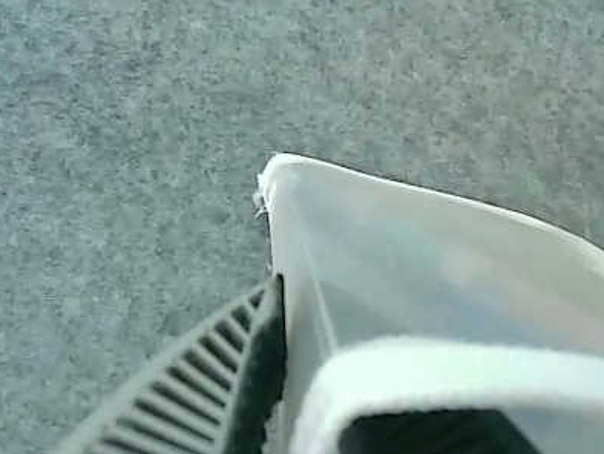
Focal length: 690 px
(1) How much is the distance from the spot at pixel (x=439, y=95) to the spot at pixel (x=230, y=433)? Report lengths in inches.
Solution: 8.5 in
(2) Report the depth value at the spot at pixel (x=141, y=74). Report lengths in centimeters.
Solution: 27.6 cm
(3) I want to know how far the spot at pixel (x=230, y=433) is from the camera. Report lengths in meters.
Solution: 0.097 m
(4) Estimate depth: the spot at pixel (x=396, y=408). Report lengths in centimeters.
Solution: 9.7 cm
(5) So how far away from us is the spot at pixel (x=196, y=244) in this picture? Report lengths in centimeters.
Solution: 26.7 cm
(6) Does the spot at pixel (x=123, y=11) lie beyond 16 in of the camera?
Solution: Nope
